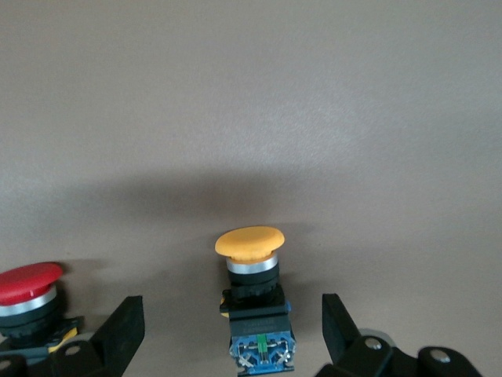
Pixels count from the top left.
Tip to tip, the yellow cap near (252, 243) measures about 1.5 inches.
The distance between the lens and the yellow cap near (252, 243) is 6.8 inches.
